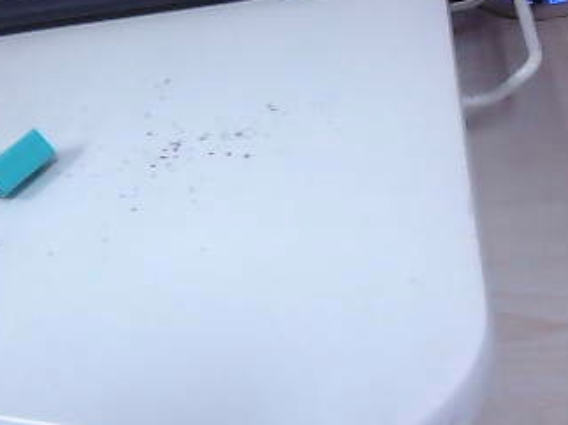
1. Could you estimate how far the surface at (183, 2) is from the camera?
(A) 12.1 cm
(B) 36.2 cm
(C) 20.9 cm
B
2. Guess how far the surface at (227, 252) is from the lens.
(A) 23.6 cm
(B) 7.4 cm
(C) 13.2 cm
A
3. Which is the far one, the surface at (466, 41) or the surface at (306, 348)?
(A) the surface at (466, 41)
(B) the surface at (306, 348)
A
